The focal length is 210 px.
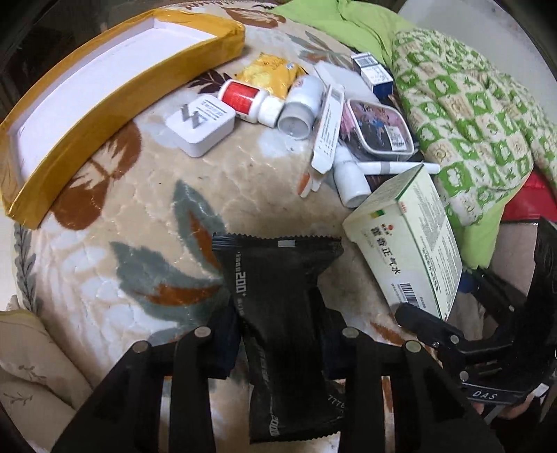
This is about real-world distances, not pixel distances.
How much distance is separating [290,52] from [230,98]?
211 mm

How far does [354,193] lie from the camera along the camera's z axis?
0.576ft

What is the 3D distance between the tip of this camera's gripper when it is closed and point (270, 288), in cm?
2.8

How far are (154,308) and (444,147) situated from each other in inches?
15.65

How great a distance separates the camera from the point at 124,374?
0.050 meters

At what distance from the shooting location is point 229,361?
0.241ft

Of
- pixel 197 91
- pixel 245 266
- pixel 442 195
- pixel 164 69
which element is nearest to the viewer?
pixel 245 266

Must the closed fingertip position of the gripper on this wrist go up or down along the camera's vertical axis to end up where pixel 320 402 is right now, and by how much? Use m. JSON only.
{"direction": "down", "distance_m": 0.032}

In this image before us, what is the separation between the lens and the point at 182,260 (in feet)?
0.483

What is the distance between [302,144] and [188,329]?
0.637 feet

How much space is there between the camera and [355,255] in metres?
0.182

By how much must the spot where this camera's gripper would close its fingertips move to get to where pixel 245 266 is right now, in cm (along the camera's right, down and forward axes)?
(-1.7, -1.8, -1.7)

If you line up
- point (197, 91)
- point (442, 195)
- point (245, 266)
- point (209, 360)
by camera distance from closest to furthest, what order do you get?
1. point (209, 360)
2. point (245, 266)
3. point (197, 91)
4. point (442, 195)

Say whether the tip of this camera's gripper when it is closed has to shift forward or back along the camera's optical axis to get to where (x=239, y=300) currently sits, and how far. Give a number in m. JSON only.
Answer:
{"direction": "back", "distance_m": 0.031}

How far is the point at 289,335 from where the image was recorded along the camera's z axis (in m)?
0.087

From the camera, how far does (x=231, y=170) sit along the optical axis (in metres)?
0.176

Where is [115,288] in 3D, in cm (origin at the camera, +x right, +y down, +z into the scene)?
(-12.1, 3.9, 12.4)

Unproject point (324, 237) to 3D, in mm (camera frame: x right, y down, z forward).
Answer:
(29, 1, 130)

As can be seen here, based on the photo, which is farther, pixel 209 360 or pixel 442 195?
pixel 442 195

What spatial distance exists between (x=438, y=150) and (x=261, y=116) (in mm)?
262

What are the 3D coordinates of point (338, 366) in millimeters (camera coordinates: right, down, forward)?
(23, 49, 67)

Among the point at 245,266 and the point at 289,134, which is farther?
the point at 289,134

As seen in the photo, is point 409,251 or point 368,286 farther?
point 368,286

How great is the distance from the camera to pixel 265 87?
0.192 m

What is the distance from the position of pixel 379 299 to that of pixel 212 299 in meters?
0.146

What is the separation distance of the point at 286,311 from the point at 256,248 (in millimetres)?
42

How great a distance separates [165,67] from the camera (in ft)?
0.471
